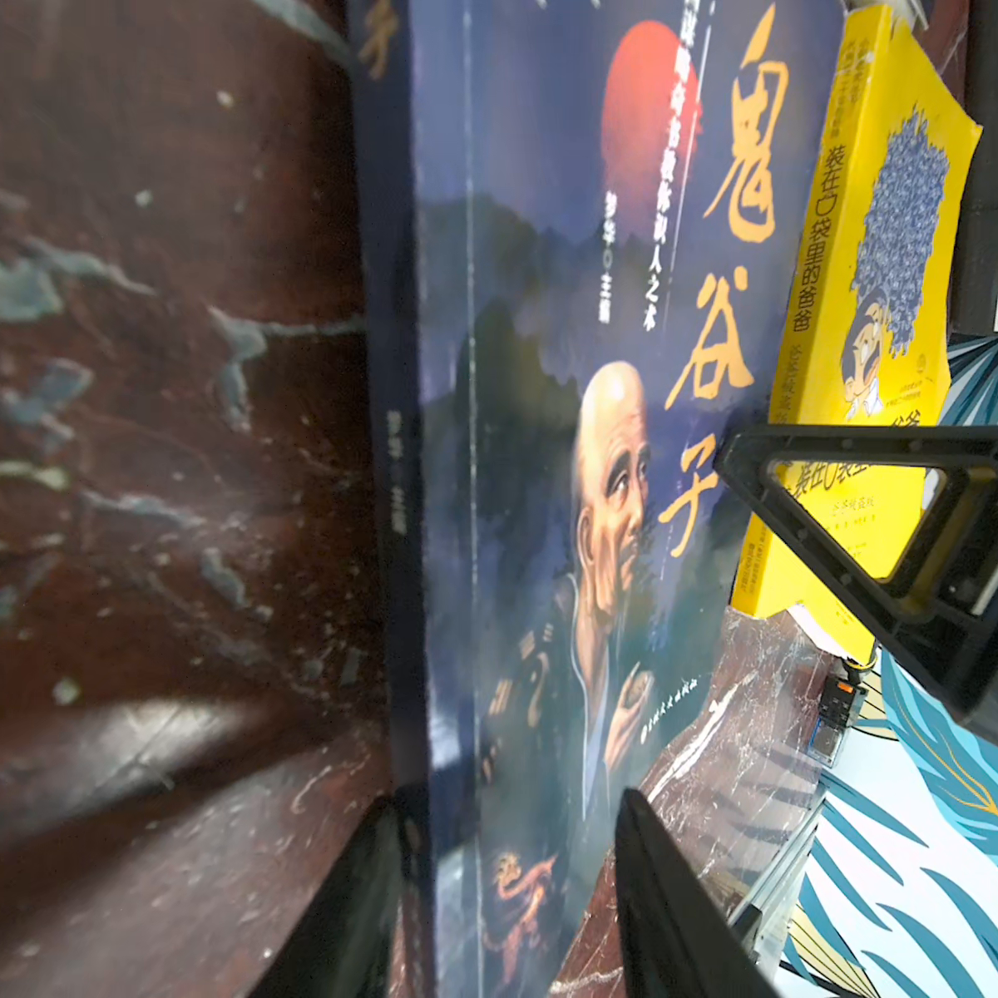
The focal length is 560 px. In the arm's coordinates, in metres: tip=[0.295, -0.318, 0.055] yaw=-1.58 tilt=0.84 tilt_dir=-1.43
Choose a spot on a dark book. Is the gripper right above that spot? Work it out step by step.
Dark book: at (585, 147)
Where the gripper would land: (471, 782)
Offset right in the picture ≈ 0.032 m
Offset up in the picture ≈ 0.099 m
Picture right, in the arm's axes = (cos(yaw), sin(yaw)) = (cos(-1.58), sin(-1.58)) = (-0.009, -1.000)
Picture up, in the arm's axes = (-sin(yaw), cos(yaw)) = (1.000, -0.009)
Move = offset right × picture right + offset up × picture up = 0.032 × (-0.009, -1.000) + 0.099 × (1.000, -0.009) = (0.099, -0.033) m
Goal = tip + move = (0.295, -0.318) + (0.099, -0.033) = (0.394, -0.351) m
Distance to move = √(0.099² + (-0.033)²) = 0.104 m
Lined up (within 0.02 m)? 0.104 ≥ 0.02, so no
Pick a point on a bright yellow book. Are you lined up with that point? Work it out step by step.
Bright yellow book: at (862, 372)
Where the gripper would land: (471, 782)
Offset right in the picture ≈ 0.244 m
Offset up in the picture ≈ 0.042 m
Picture right, in the arm's axes = (cos(yaw), sin(yaw)) = (cos(-1.58), sin(-1.58)) = (-0.009, -1.000)
Picture up, in the arm's axes = (-sin(yaw), cos(yaw)) = (1.000, -0.009)
Move = offset right × picture right + offset up × picture up = 0.244 × (-0.009, -1.000) + 0.042 × (1.000, -0.009) = (0.040, -0.244) m
Goal = tip + move = (0.295, -0.318) + (0.040, -0.244) = (0.335, -0.562) m
Distance to move = √(0.040² + (-0.244)²) = 0.247 m
Lined up (within 0.02 m)? 0.247 ≥ 0.02, so no
